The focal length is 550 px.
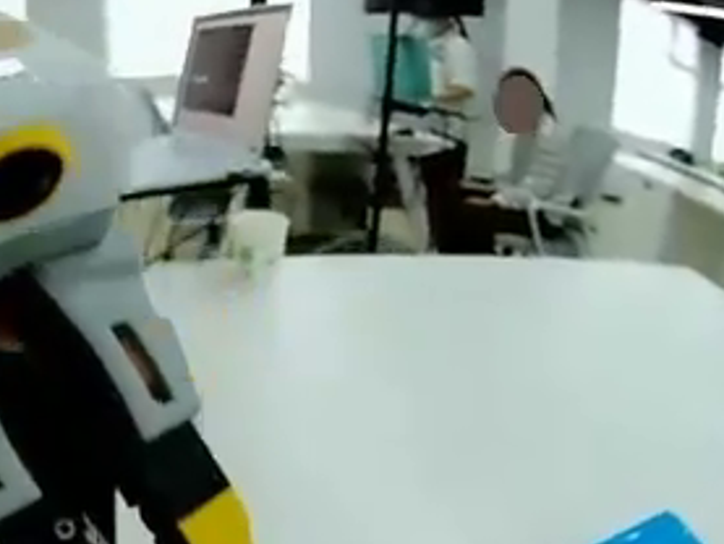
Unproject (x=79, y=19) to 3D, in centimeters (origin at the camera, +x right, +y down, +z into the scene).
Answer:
(-206.0, -211.7, 368.3)

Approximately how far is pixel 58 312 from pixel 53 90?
6.6cm

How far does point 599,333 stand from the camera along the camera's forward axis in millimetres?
684

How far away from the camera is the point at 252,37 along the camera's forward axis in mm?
769

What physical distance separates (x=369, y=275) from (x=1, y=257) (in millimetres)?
647

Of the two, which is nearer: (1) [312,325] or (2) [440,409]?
(2) [440,409]

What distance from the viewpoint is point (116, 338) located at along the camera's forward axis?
0.138 m

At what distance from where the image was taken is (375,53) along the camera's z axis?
77.69 inches

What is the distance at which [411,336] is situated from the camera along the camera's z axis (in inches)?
23.59

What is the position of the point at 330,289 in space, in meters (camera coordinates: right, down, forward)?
(-0.039, 0.021, 0.693)

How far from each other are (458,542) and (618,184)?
338.9 centimetres

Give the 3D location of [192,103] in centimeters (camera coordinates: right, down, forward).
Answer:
(-28.0, -30.2, 90.8)

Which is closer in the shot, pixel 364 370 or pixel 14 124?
pixel 14 124

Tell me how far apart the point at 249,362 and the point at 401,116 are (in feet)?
6.644

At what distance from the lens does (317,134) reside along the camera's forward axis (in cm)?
215.7

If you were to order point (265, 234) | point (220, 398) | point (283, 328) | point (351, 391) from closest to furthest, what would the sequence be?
point (220, 398)
point (351, 391)
point (283, 328)
point (265, 234)

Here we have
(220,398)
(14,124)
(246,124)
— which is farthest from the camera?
(246,124)

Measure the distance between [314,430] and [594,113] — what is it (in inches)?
173.32

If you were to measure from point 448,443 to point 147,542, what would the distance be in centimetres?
25.0

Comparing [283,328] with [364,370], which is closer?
[364,370]

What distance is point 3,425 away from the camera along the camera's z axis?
0.112m

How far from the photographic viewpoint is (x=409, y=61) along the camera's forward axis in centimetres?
183.4

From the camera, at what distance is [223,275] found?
2.273 ft
